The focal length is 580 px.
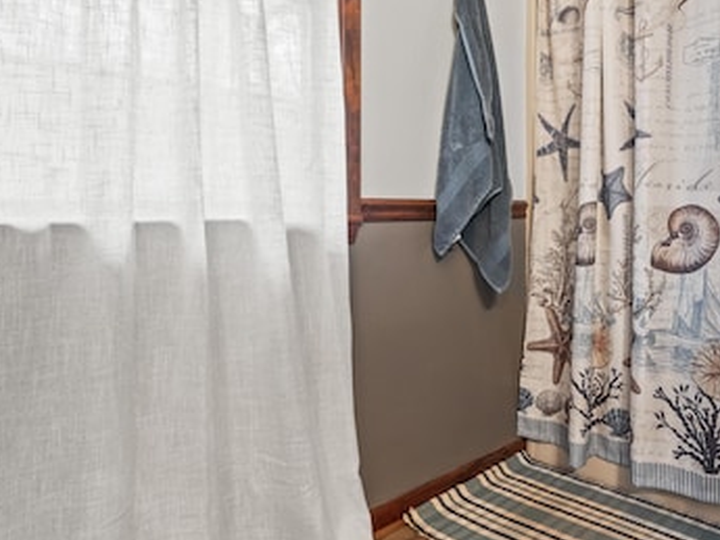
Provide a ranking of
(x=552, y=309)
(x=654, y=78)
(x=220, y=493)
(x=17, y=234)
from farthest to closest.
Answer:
(x=552, y=309) > (x=654, y=78) > (x=220, y=493) > (x=17, y=234)

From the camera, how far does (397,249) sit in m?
1.58

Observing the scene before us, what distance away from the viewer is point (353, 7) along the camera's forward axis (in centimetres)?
141

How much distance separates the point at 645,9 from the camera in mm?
1478

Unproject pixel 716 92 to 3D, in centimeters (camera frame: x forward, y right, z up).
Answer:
(138, 93, 46)

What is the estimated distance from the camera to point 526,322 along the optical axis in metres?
1.91

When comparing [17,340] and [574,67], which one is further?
[574,67]

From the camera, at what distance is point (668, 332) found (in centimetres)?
152

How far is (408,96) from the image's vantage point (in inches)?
61.5

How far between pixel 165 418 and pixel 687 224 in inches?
52.1

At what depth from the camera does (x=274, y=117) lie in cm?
123

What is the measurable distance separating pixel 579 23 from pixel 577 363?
105cm

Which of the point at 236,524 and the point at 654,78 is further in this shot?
the point at 654,78

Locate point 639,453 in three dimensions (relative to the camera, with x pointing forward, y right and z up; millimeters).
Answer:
(1588, 777, -500)

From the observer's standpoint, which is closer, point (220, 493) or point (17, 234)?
point (17, 234)

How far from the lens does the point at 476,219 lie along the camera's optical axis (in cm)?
172

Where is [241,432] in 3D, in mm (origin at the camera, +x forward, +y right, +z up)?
(1239, -229, -318)

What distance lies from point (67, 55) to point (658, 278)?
57.7 inches

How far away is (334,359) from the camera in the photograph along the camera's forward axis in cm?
133

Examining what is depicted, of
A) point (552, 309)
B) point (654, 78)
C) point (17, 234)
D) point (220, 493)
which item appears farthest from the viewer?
point (552, 309)

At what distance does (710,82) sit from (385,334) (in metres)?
1.09

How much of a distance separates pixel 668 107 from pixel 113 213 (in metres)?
1.38

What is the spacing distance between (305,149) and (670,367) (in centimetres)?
112
